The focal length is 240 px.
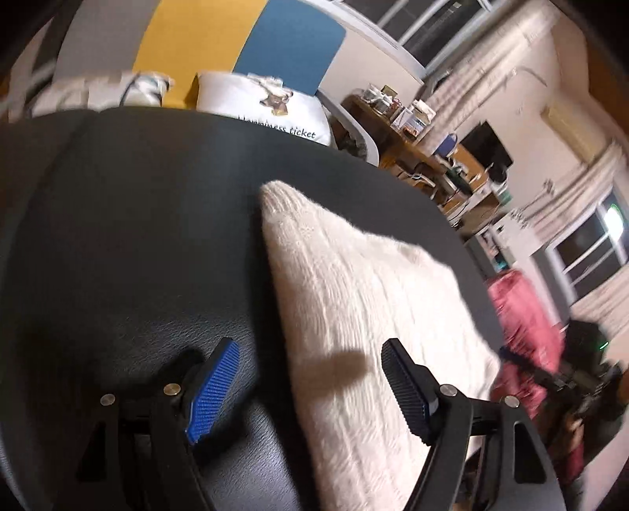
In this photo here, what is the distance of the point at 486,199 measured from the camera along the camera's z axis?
2.146 metres

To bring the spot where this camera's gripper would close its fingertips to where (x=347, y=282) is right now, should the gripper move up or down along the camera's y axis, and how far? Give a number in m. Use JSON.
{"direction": "up", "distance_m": 0.029}

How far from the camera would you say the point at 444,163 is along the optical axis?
4.699ft

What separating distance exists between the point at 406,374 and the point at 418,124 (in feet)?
4.993

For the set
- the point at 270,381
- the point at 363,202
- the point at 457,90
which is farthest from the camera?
the point at 457,90

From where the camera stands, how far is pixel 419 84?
3.807ft

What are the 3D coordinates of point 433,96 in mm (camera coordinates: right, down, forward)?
(844, -1200, 1143)

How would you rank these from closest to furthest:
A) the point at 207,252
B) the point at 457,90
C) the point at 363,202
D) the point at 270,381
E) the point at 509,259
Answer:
the point at 270,381 → the point at 207,252 → the point at 363,202 → the point at 457,90 → the point at 509,259

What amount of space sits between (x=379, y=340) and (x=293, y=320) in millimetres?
54

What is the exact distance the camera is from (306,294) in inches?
5.94

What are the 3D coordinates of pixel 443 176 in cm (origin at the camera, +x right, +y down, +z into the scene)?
(94.6, -68.5, 141.6)

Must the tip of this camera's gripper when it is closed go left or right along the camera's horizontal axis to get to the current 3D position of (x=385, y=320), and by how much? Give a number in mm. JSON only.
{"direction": "right", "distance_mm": 50}

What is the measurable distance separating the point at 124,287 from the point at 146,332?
38mm

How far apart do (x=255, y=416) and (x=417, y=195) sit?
63.4cm

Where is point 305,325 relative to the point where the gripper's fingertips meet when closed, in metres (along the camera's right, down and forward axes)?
(-0.002, -0.004, 0.011)

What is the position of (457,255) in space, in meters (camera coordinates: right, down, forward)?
(0.364, -0.044, 0.513)

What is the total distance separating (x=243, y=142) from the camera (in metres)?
0.304

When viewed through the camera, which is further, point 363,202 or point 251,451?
point 363,202

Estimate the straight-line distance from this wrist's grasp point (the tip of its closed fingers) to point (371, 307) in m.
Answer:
0.047

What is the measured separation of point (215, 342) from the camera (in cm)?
15.3

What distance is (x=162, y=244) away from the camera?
0.169 meters

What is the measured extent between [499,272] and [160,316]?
2809mm

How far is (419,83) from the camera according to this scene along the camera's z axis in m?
1.152

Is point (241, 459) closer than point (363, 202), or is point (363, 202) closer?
point (241, 459)

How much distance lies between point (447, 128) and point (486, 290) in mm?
1377

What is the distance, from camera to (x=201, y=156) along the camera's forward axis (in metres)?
0.245

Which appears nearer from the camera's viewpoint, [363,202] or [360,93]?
[363,202]
